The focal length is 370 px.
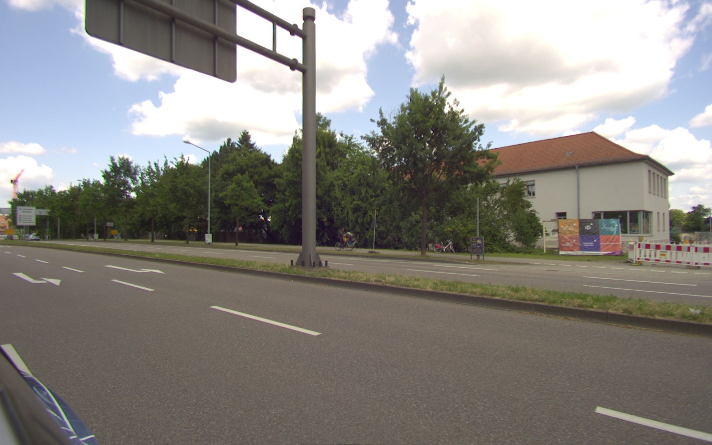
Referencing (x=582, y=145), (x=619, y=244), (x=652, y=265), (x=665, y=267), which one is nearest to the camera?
(x=665, y=267)

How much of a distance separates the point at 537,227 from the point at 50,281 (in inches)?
1173

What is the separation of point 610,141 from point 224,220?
42.8 metres

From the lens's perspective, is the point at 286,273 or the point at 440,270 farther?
the point at 440,270

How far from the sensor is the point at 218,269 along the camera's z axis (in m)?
12.6

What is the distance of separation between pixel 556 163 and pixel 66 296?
4185 centimetres

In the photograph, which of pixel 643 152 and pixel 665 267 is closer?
pixel 665 267

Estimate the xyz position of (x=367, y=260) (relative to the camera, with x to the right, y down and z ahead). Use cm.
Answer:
(90, 207, 2007)

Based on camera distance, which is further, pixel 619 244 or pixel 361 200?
pixel 361 200

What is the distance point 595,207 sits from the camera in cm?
3523

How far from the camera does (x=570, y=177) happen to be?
3691cm

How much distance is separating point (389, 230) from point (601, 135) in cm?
2604

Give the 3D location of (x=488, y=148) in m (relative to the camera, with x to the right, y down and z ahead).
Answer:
(7.61, -3.92, 20.39)

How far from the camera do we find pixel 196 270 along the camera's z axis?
12871 mm

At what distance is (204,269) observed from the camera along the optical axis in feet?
43.1

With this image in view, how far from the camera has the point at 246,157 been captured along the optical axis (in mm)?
49423

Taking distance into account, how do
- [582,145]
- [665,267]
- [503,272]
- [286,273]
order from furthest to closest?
[582,145] > [665,267] > [503,272] > [286,273]

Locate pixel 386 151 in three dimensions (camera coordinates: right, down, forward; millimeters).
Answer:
(2206, -4108, 22271)

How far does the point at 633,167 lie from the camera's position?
3315cm

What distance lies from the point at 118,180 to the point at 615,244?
61.4 m

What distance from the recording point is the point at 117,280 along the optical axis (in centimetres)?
1062

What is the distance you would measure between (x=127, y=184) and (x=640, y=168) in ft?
201

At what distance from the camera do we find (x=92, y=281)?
34.4 ft
